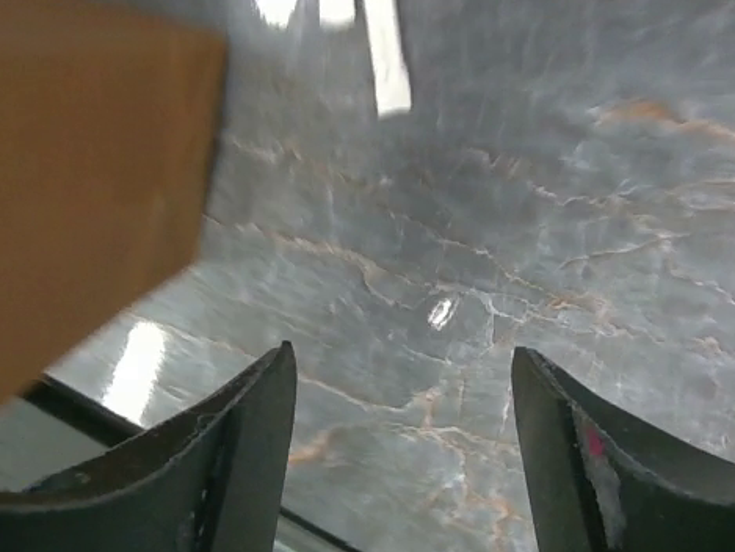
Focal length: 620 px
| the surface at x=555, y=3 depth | 0.232 m. |
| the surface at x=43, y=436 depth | 0.375 m. |
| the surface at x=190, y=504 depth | 0.081 m. |
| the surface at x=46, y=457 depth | 0.380 m. |
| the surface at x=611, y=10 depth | 0.228 m. |
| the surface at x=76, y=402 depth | 0.368 m. |
